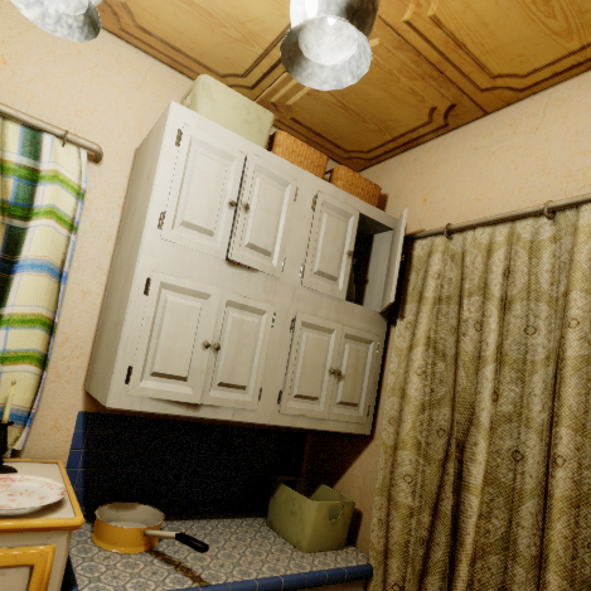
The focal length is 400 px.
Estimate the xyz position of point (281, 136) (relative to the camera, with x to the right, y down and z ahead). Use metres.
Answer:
(-0.08, -0.72, 1.93)

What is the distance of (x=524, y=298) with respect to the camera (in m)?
1.56

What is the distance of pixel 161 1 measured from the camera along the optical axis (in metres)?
1.67

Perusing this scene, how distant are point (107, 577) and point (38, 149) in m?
1.58

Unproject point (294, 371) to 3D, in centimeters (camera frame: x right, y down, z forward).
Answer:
(-1, 34, 175)

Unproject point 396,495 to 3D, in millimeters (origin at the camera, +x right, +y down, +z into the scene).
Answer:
(432, 878, 1728)

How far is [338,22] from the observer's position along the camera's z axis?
1.08 meters

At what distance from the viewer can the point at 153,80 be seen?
1.95 m

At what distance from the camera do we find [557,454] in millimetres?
1334

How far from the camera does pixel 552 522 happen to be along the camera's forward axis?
50.7 inches

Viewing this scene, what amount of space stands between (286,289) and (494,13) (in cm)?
120

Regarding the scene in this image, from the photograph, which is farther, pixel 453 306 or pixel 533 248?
pixel 453 306

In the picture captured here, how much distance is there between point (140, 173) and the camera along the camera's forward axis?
5.50ft

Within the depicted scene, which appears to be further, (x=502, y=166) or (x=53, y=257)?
(x=502, y=166)

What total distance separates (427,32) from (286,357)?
135 centimetres

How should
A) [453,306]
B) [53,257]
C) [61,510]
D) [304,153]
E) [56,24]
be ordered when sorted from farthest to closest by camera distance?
[304,153] → [453,306] → [53,257] → [61,510] → [56,24]

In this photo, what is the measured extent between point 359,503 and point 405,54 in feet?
6.66

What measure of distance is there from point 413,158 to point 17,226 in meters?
1.97

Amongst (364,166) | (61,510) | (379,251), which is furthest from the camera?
(364,166)

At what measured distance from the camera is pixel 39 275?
58.2 inches

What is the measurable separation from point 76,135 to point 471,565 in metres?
2.18

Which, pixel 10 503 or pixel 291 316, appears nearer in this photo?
pixel 10 503

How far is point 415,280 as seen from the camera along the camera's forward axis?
1.98m
